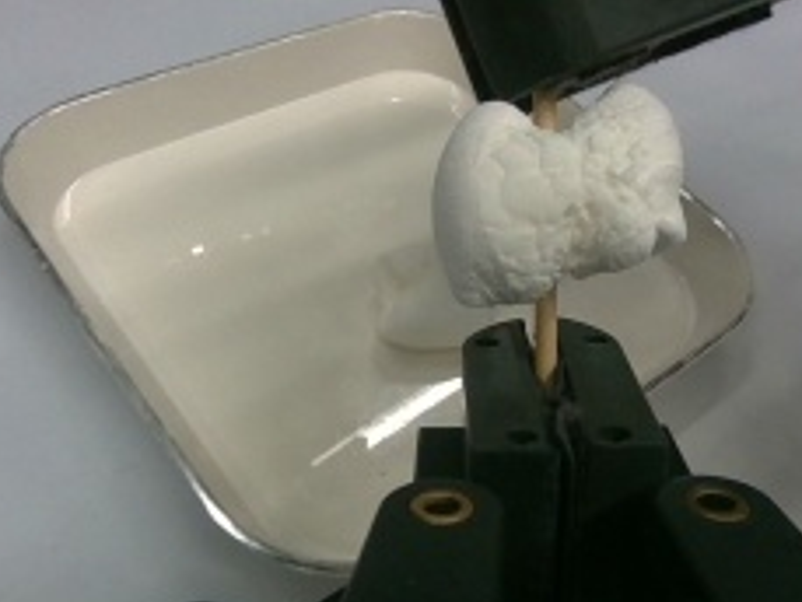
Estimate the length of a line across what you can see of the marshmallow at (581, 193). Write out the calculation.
Actual size ≈ 3.2 cm
Edge pixels: (431, 213), (681, 180)
Size in pixels = sqrt((681 - 431)^2 + (213 - 180)^2) = 252 px
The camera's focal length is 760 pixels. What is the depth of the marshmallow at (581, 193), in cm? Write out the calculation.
Depth = focal length * actual size / size in pixels = 760 * 3.2 / 252 = 9.7 cm
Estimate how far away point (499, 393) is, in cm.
9.0
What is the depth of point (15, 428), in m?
0.160
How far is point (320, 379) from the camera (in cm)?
17.6
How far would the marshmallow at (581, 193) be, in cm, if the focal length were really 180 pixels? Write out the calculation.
Depth = focal length * actual size / size in pixels = 180 * 3.2 / 252 = 2.3 cm
